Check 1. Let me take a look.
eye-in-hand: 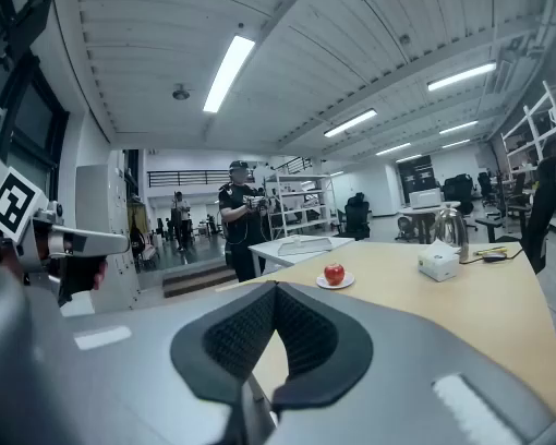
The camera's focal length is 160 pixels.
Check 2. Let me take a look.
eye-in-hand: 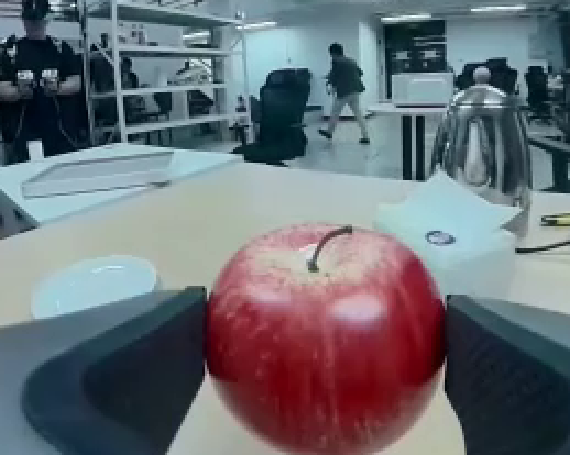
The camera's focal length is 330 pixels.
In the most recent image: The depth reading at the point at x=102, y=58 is 9.3 feet.
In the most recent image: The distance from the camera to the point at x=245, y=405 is 0.3 feet.
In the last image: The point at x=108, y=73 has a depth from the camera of 9.4 feet.
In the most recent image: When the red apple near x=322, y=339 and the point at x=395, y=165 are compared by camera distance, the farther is the point at x=395, y=165.
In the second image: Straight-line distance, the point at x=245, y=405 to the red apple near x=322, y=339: 0.1 feet.
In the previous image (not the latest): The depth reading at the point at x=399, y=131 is 12.0 feet.
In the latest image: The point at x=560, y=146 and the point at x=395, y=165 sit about 8.6 feet from each other.
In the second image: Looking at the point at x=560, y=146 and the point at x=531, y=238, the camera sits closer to the point at x=531, y=238.
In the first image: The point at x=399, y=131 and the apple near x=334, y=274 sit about 17.3 feet from each other.
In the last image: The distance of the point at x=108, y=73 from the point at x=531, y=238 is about 11.7 feet.
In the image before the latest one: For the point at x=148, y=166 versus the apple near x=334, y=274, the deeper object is the point at x=148, y=166.
